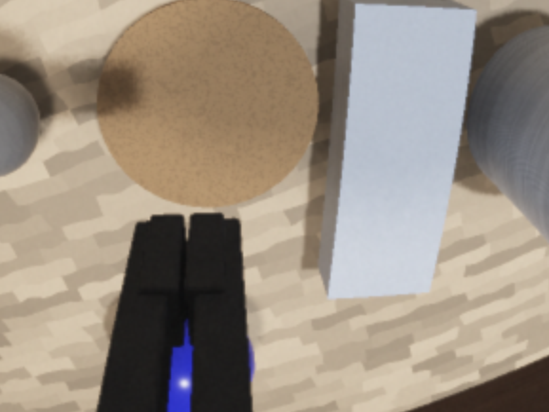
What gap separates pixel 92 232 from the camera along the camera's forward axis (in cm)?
24.7

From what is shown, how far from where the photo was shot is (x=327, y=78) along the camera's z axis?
0.738ft

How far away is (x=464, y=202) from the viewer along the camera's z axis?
0.261 m

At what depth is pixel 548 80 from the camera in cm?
19.1

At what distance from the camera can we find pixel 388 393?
1.044ft

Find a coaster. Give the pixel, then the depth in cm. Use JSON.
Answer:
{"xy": [208, 101], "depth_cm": 22.0}

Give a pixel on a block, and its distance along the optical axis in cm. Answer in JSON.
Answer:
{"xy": [392, 141], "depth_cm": 21.4}

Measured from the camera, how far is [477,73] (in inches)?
9.09
